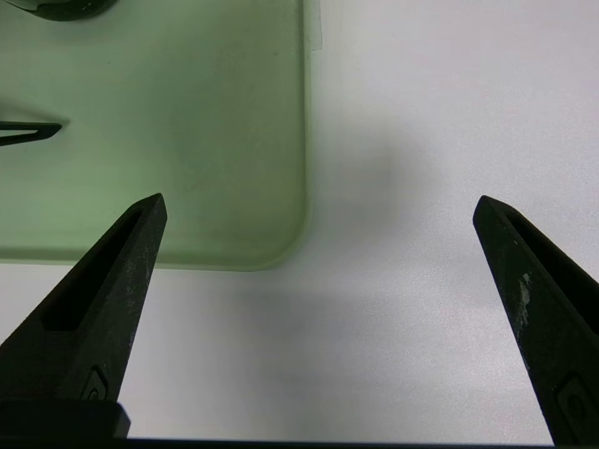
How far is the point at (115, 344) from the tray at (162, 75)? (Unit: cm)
About 17.4 cm.
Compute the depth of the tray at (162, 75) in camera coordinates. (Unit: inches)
About 8.5 in.
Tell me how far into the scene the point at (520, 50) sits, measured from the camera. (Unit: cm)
About 18.8 cm.
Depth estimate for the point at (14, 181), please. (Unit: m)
About 0.240 m.
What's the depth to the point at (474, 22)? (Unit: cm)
About 19.0 cm.
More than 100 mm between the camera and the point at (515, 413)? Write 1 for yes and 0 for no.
1
